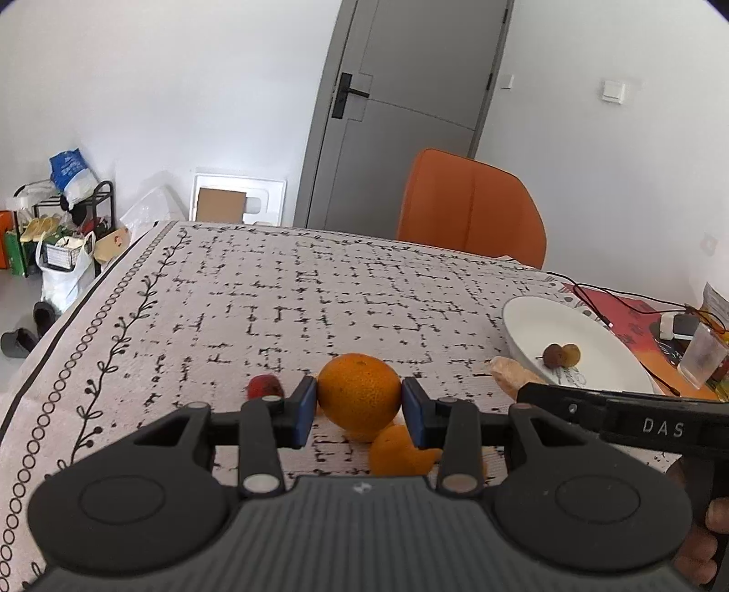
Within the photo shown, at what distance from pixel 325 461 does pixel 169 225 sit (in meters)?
0.396

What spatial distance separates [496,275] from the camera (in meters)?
0.505

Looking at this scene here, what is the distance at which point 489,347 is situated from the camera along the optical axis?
32.8 cm

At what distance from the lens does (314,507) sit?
2.06 inches

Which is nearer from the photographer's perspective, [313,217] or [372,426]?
[372,426]

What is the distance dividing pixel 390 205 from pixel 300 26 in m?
1.045

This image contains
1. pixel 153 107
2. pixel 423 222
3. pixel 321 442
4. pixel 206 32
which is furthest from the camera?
pixel 153 107

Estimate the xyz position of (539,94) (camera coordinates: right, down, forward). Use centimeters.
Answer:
(79.0, -93.1, 114.3)

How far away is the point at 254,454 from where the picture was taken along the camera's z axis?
0.069 metres

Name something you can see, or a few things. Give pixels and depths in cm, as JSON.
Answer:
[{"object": "small red fruit", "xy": [264, 386], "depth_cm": 19.9}, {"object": "orange chair", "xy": [469, 209], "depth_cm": 83.5}, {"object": "small tangerine", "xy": [397, 453], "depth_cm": 16.4}, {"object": "grey door", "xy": [409, 104], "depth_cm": 145.9}, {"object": "patterned tablecloth", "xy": [283, 300], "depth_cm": 31.5}]

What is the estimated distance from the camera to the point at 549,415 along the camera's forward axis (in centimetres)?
8.6

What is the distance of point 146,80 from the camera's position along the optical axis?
1104 mm

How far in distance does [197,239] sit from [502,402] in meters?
0.389

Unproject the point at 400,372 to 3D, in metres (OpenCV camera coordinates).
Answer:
(0.031, 0.055, 0.270)

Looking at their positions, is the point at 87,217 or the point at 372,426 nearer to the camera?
the point at 372,426

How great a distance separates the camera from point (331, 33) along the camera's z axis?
3.928ft

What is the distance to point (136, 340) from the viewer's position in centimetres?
21.9

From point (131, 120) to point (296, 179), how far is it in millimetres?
935
